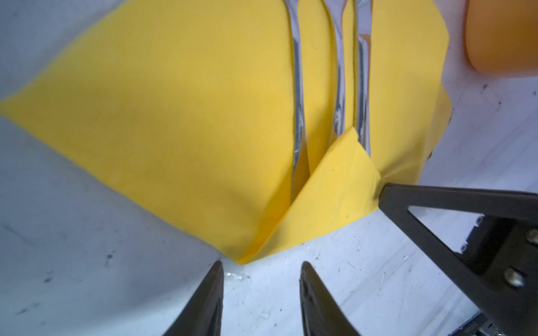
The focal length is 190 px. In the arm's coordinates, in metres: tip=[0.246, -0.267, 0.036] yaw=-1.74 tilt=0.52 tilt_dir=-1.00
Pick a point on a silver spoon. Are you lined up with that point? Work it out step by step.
Silver spoon: at (301, 169)
Going straight down, the gripper lands at: (252, 258)
Error right in the image ≈ 0.031 m
Error up in the image ≈ 0.046 m
Image right, in the arm's axes = (cos(yaw), sin(yaw)) = (cos(-1.74), sin(-1.74)) = (-0.168, -0.986)
Image up, in the arm's axes = (-sin(yaw), cos(yaw)) = (0.986, -0.168)
Move = error right × image right + error up × image up = 0.031 × (-0.168, -0.986) + 0.046 × (0.986, -0.168) = (0.040, -0.038) m
Target = tip + move = (0.246, -0.267) + (0.040, -0.038) = (0.286, -0.305) m
Length of the move = √(0.040² + (-0.038)²) = 0.055 m
Lined up (within 0.02 m)? 0.055 ≥ 0.02, so no
